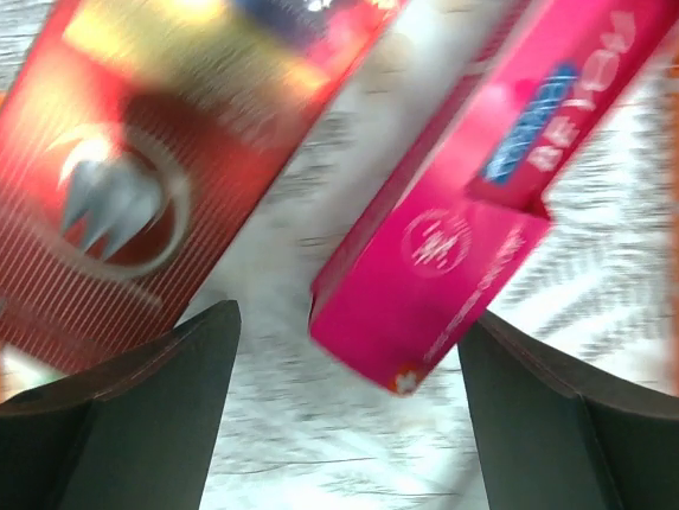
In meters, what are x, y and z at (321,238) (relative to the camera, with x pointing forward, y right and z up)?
(0.153, -0.006, 0.005)

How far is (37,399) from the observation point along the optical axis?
73 mm

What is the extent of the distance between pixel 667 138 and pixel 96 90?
16.0 cm

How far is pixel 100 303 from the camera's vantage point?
0.11 m

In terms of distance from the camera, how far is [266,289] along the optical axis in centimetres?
15.9

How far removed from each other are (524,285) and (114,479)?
13.5 cm

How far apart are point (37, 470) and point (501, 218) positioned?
0.09 metres

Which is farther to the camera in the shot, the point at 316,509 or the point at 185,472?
the point at 316,509

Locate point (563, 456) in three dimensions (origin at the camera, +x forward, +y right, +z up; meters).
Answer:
(0.074, 0.036, -0.033)

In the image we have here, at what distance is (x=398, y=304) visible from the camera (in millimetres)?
100

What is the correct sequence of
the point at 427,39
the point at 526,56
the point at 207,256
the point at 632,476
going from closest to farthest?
1. the point at 632,476
2. the point at 526,56
3. the point at 207,256
4. the point at 427,39

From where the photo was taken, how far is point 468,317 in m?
0.10

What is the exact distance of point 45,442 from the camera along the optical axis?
0.189 feet

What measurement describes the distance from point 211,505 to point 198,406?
0.350 feet

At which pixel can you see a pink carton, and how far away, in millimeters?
[444, 259], 98 millimeters

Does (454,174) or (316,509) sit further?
(316,509)

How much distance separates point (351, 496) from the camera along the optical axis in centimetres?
19.3

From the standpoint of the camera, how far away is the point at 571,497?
7.2 centimetres

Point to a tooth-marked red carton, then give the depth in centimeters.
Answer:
(114, 186), 10.4 centimeters
